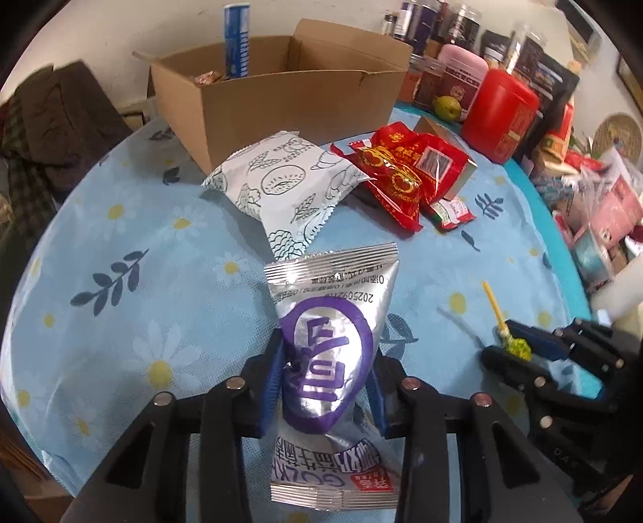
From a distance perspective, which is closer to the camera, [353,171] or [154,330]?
[154,330]

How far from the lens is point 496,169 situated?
10.40 inches

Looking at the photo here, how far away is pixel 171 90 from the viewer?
0.143m

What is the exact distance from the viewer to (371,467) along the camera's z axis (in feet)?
0.229

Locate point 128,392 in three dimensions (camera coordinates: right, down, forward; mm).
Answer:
(-103, 64, 90)

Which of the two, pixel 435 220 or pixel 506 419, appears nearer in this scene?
pixel 506 419

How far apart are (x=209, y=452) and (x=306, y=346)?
0.051 metres

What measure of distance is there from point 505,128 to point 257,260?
1.287 feet

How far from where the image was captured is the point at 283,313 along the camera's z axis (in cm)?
10.3

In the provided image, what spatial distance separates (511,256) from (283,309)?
0.718 ft

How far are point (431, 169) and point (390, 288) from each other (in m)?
0.130

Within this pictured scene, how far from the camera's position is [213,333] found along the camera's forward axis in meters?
0.119

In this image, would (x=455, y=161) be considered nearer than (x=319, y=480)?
No

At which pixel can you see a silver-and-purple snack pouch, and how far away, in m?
[329, 361], 0.079 m

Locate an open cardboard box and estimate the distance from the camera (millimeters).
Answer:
(289,101), 153 millimeters

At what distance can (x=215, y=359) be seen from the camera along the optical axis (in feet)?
0.368

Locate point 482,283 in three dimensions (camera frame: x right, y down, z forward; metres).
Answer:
(0.127, 0.009, 0.163)

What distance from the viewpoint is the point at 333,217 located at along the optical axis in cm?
17.3

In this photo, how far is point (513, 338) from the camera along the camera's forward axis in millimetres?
127
